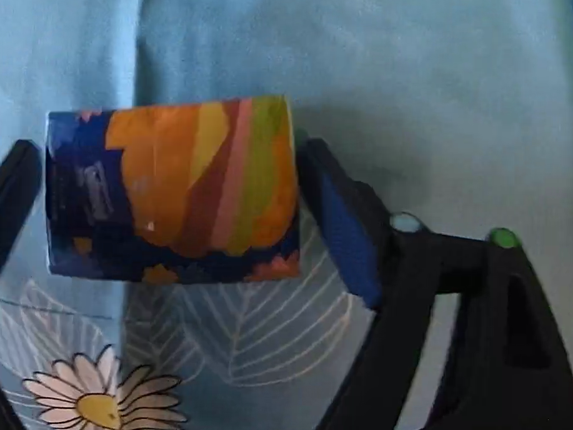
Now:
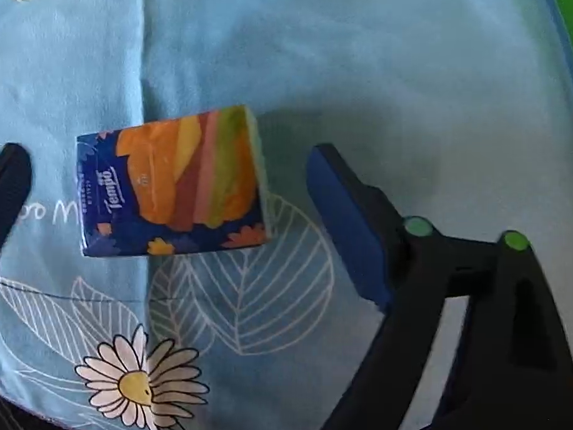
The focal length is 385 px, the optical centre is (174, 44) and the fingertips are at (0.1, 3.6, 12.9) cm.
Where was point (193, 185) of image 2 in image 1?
[213, 199]
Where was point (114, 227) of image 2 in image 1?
[97, 243]
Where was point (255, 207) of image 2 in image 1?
[292, 233]
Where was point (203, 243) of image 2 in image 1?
[216, 273]
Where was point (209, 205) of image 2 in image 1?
[232, 227]
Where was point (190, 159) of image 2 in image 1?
[210, 162]
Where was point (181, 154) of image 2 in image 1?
[199, 155]
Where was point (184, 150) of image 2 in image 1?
[204, 150]
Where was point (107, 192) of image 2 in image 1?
[89, 196]
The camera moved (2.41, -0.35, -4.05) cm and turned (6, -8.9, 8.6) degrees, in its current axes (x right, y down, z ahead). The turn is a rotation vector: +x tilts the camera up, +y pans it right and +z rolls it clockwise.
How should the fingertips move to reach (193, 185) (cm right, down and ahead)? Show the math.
Same point in image 1: (213, 199)
Lens distortion: small
With the camera's turn undone = (213, 199) rotated by (-6, 8.9, -8.6) degrees = (307, 241)
Shift in x = 307 − 193 = 114 px
Pixels from centre = 307 − 174 = 133 px
Depth = (focal length × move right − pixels from centre × move ahead) ÷ shift = (385 × 2.41 − 133 × (-4.05)) ÷ 114 = (927.85 − (-538.65)) ÷ 114 = 1466.5 ÷ 114 = 12.9 cm
Right of the camera ≈ 0.7 cm
Down from the camera ≈ 5.0 cm
From the fingertips = (right, down, depth) − fingertips = (0.7, 5.0, 12.9) − (0.1, 3.6, 12.9) = (0.6, 1.4, 0.0) cm
Would closing now pinch that exact spot? maybe
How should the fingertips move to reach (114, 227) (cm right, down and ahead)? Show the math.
Same point in image 1: (97, 243)
Lens distortion: significant, but it mostly cancels in the depth
With the camera's turn undone = (97, 243) rotated by (-6, 8.9, -8.6) degrees = (190, 299)
Shift in x = 190 − 114 = 76 px
Pixels from centre = 190 − 174 = 16 px
Depth = (focal length × move right − pixels from centre × move ahead) ÷ shift = (385 × 2.41 − 16 × (-4.05)) ÷ 76 = (927.85 − (-64.8)) ÷ 76 = 992.65 ÷ 76 = 13.1 cm
Right of the camera ≈ -2.2 cm
Down from the camera ≈ 6.8 cm
From the fingertips = (right, down, depth) − fingertips = (-2.2, 6.8, 13.1) − (0.1, 3.6, 12.9) = (-2.3, 3.2, 0.2) cm
Would closing now pinch that exact spot? no
